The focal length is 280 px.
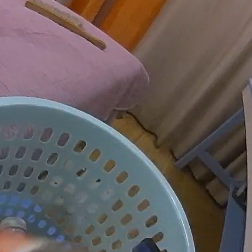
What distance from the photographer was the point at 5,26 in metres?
0.758

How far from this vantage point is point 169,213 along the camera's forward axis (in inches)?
11.66

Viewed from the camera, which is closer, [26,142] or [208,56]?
[26,142]

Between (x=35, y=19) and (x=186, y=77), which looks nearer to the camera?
(x=35, y=19)

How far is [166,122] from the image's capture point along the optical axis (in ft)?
6.032

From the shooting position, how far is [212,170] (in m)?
1.769

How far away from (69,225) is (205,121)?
1468mm

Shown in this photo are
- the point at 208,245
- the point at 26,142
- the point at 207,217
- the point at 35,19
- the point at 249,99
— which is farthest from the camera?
the point at 207,217

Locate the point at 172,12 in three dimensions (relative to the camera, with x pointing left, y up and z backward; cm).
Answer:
(-30.3, 66.2, -156.5)

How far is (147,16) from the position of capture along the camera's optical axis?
164.7 centimetres

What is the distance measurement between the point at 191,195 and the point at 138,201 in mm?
1473

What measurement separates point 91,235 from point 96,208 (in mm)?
42

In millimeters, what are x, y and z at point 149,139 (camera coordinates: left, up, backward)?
(-153, -88, -1853)

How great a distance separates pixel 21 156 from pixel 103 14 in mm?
1677

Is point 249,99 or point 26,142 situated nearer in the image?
point 26,142

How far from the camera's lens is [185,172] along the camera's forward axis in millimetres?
1842

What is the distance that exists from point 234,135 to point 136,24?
884 mm

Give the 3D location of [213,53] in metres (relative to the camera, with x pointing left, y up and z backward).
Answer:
(-0.523, 0.424, -1.572)

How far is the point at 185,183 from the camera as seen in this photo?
1749 millimetres

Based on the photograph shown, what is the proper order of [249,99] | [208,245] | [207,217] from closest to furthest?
[249,99], [208,245], [207,217]

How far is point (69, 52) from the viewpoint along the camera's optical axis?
32.81 inches

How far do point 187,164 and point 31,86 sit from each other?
1.433m

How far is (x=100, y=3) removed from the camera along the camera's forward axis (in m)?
1.715
